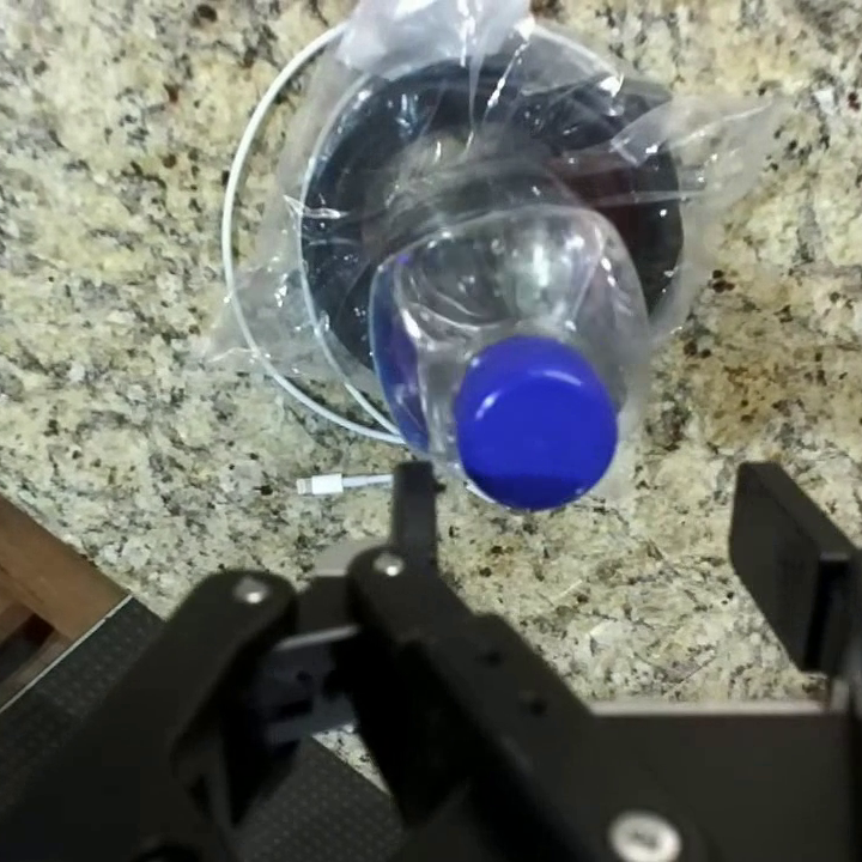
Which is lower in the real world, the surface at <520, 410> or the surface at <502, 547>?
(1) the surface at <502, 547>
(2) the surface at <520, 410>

(1) the surface at <502, 547>

